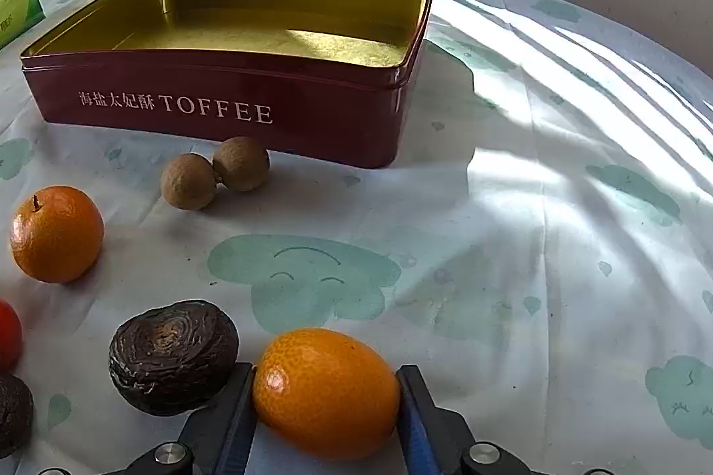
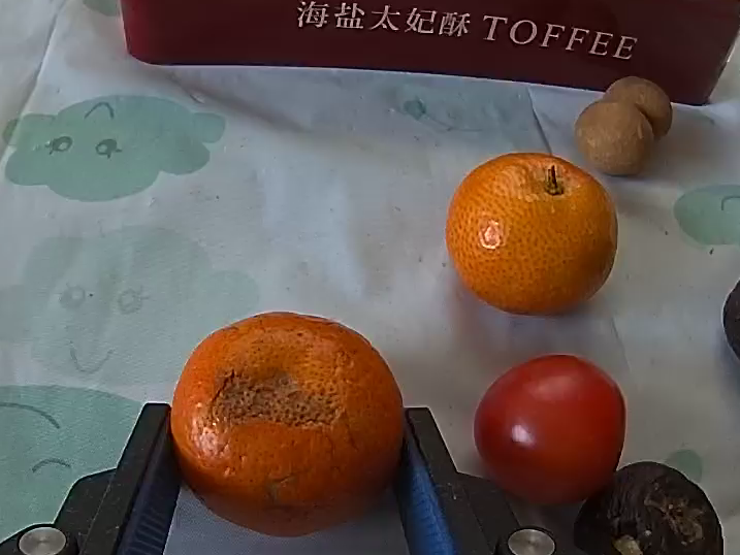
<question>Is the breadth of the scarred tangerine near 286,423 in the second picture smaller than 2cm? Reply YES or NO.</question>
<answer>NO</answer>
